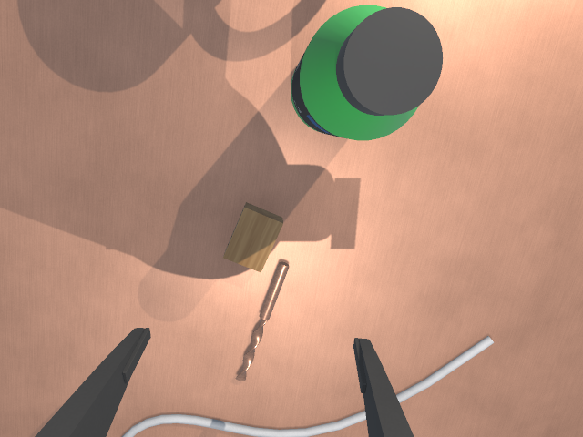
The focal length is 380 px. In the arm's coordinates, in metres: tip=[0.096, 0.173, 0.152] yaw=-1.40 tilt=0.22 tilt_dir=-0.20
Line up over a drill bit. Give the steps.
Drill bit: at (264, 317)
Going straight down, the gripper lands at: (257, 266)
Error right in the image ≈ 0.006 m
Error up in the image ≈ -0.032 m
Image right, in the arm's axes = (cos(yaw), sin(yaw)) = (cos(-1.40), sin(-1.40)) = (0.170, -0.985)
Image up, in the arm's axes = (-sin(yaw), cos(yaw)) = (0.985, 0.170)
Move = error right × image right + error up × image up = 0.006 × (0.170, -0.985) + (-0.032) × (0.985, 0.170) = (-0.030, -0.011) m
Goal = tip + move = (0.096, 0.173) + (-0.030, -0.011) = (0.066, 0.162) m
Distance to move = √((-0.030)² + (-0.011)²) = 0.032 m
Lined up before moving (within 0.02 m)? 0.032 ≥ 0.02, so no
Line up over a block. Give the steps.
Block: at (253, 238)
Going straight down, the gripper lands at: (257, 266)
Error right in the image ≈ -0.002 m
Error up in the image ≈ 0.023 m
Image right, in the arm's axes = (cos(yaw), sin(yaw)) = (cos(-1.40), sin(-1.40)) = (0.170, -0.985)
Image up, in the arm's axes = (-sin(yaw), cos(yaw)) = (0.985, 0.170)
Move = error right × image right + error up × image up = -0.002 × (0.170, -0.985) + 0.023 × (0.985, 0.170) = (0.022, 0.006) m
Goal = tip + move = (0.096, 0.173) + (0.022, 0.006) = (0.118, 0.179) m
Distance to move = √(0.022² + 0.006²) = 0.023 m
Lined up before moving (within 0.02 m)? 0.023 ≥ 0.02, so no
